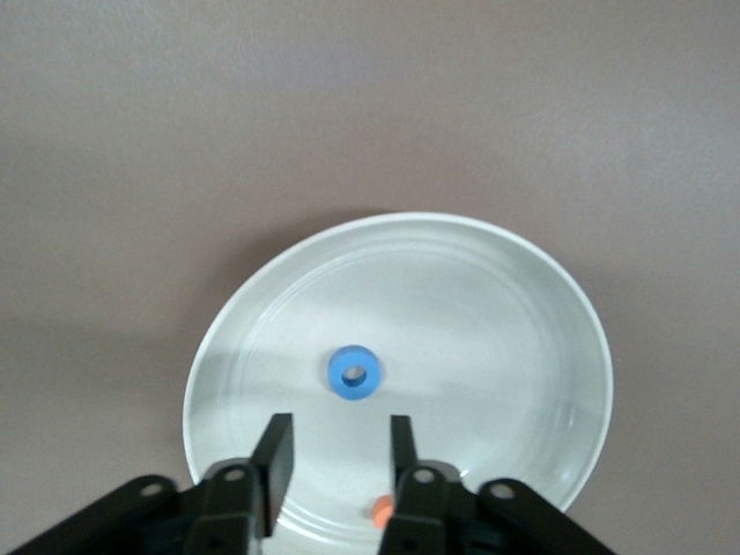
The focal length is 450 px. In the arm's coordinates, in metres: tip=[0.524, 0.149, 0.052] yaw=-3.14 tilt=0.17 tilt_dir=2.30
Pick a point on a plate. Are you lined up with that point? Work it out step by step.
Plate: pixel (487, 340)
Going straight down, the gripper lands at: (337, 381)
Offset right in the image: about 0.074 m
Offset up in the image: about 0.016 m
Image right, in the arm's axes = (cos(yaw), sin(yaw)) = (cos(-3.14), sin(-3.14)) = (-1.000, -0.002)
Image up, in the arm's axes = (-sin(yaw), cos(yaw)) = (0.002, -1.000)
Move = offset right * image right + offset up * image up = 0.074 * (-1.000, -0.002) + 0.016 * (0.002, -1.000) = (-0.074, -0.016) m
Target = tip + move = (0.524, 0.149) + (-0.074, -0.016) = (0.450, 0.133) m
Distance to move = sqrt((-0.074)^2 + (-0.016)^2) = 0.076 m
Lined up (within 0.02 m)? 0.076 >= 0.02, so no
